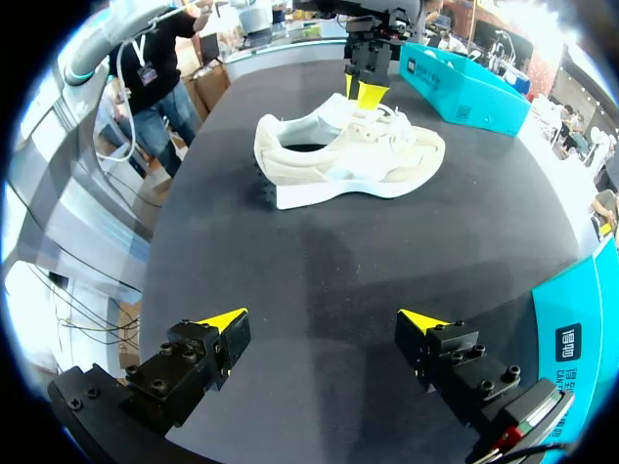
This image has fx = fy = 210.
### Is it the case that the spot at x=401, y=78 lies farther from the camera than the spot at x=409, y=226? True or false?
True

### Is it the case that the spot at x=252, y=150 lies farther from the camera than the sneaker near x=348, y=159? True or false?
True

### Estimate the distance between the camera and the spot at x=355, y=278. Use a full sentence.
The depth of the spot at x=355, y=278 is 23 cm.

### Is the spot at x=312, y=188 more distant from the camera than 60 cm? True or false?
False

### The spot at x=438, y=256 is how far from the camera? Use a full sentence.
The camera is separated from the spot at x=438, y=256 by 23 cm.

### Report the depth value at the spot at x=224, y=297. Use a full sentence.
The estimated depth of the spot at x=224, y=297 from the camera is 24 cm.

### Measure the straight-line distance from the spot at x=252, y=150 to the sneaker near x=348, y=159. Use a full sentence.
The spot at x=252, y=150 and the sneaker near x=348, y=159 are 23 cm apart.

